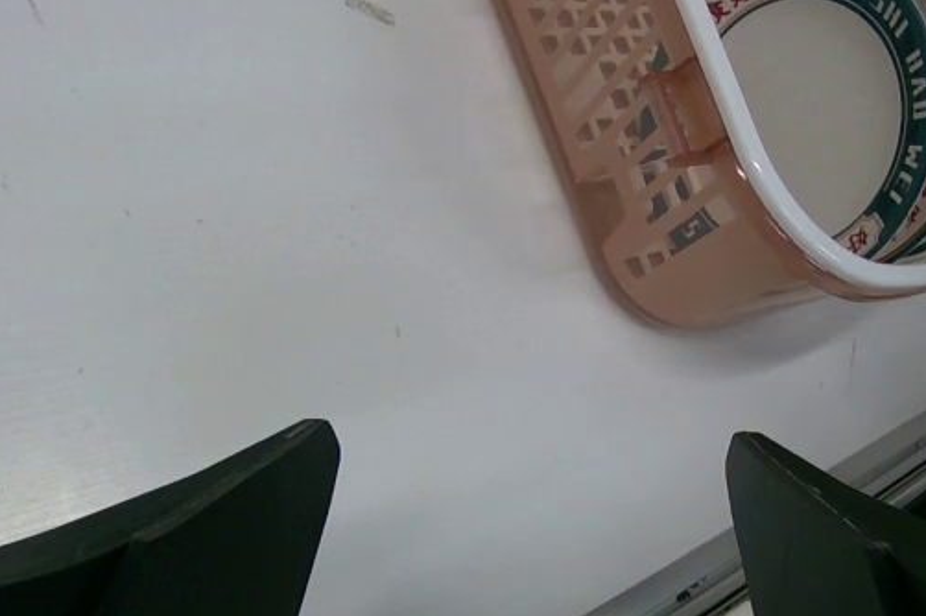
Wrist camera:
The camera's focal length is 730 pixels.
[INFO] the green-rimmed plate at (829, 47) side relative to gripper (left/right): right
[INFO] tool tip to the green-rimmed plate at (829, 47) along axis (centimeters): 31
